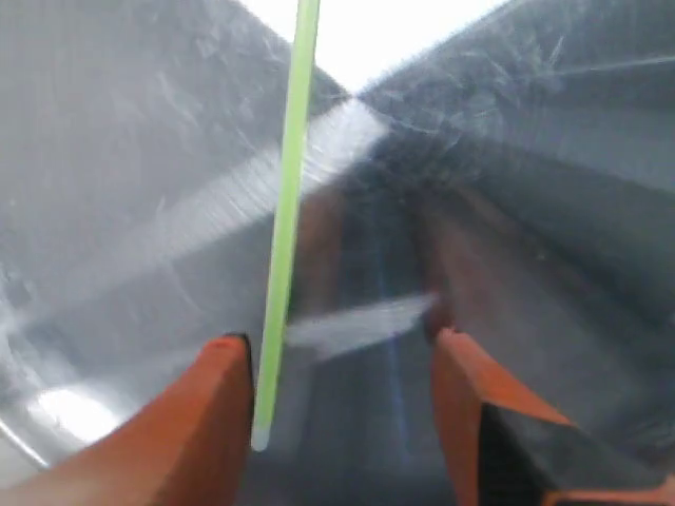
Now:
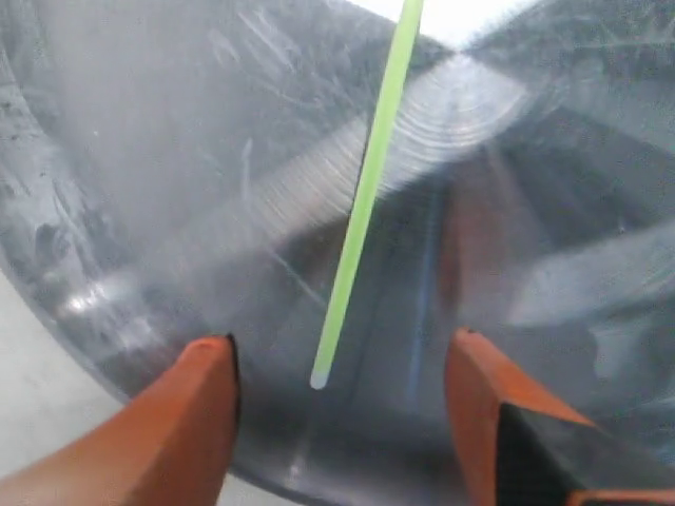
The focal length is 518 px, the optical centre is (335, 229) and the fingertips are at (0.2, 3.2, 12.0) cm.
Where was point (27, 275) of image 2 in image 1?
out of view
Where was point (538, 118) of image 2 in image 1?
[439, 155]
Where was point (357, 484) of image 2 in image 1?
out of view
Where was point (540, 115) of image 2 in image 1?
[440, 151]
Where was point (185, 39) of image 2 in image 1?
[92, 106]
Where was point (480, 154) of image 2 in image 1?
[388, 193]
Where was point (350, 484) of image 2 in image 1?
out of view
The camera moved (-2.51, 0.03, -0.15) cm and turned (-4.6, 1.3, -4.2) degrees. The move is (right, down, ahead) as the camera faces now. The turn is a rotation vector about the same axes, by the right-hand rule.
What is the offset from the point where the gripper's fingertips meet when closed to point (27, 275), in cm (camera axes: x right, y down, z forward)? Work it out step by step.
In image 1: out of view, so can't triangulate
Depth ≈ 15.1 cm
Right of the camera ≈ -8.8 cm
Down from the camera ≈ 1.3 cm
Offset = (right, down, depth) - fingertips = (-8.8, 1.3, 15.1) - (0.2, 3.2, 12.0) = (-9.0, -1.9, 3.1) cm
Between the fingers? no
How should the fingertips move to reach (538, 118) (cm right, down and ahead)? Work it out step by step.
In image 1: (439, 155)
Lens distortion: small
Without the rotation = (439, 155) rotated by (4.6, -1.3, 4.2) degrees = (435, 120)
Parallax in x = 435 - 538 = -103 px
Pixels from centre = 435 - 335 = 100 px
Depth = (focal length × move right - pixels from centre × move ahead) / parallax = (518 × (-2.51) - 100 × (-0.15)) / (-103) = (-1300.18 - (-15)) / (-103) = -1285.18 / (-103) = 12.5 cm
Right of the camera = (x - centre x) × depth / focal length = (538 - 335) × 12.5 / 518 = 4.9 cm
Down from the camera = (y - centre y) × depth / focal length = (118 - 229) × 12.5 / 518 = -2.7 cm
Offset = (right, down, depth) - fingertips = (4.9, -2.7, 12.5) - (0.2, 3.2, 12.0) = (4.7, -5.9, 0.5) cm
Between the fingers? no
